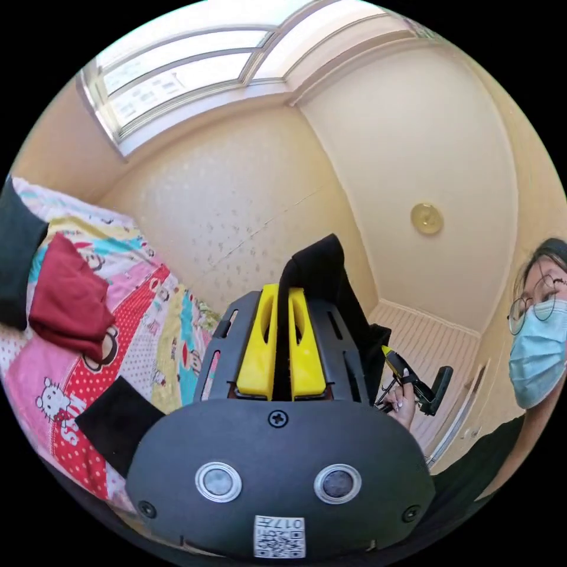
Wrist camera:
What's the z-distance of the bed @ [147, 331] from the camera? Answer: Approximately 0.57 meters.
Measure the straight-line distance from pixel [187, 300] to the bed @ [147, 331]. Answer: Approximately 0.86 meters.
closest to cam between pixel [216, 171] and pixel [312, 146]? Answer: Pixel [216, 171].
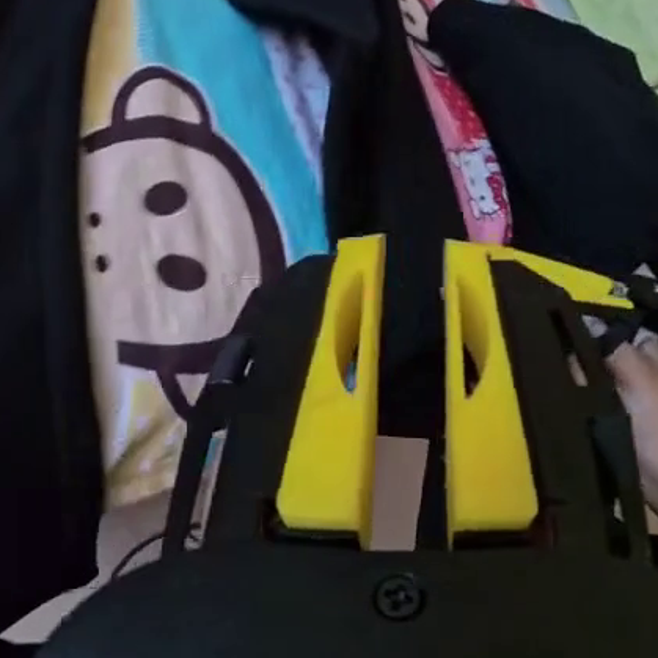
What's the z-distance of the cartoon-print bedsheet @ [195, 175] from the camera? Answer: Approximately 0.26 meters.
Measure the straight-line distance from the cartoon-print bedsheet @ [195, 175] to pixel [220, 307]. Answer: Approximately 0.08 meters.
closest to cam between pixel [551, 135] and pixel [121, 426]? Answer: Pixel [121, 426].
